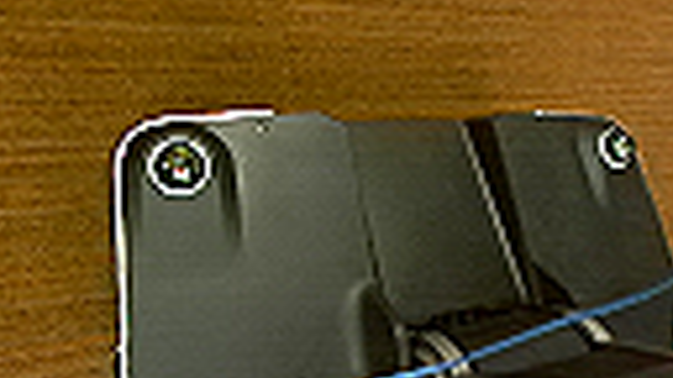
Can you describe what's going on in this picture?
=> A dark grey, plate-like object with rounded corners rests on a brown wood-grain surface. It has a round, pale-rimmed feature near each upper corner, and a thin strand runs across the lower right. The image is quite blurry, so it's hard to say exactly what the object is.
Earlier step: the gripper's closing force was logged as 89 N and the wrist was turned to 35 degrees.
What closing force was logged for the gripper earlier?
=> 89 N
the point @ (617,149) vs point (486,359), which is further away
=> The point @ (617,149) is deeper.
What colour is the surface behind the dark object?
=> Brown, with a wood grain
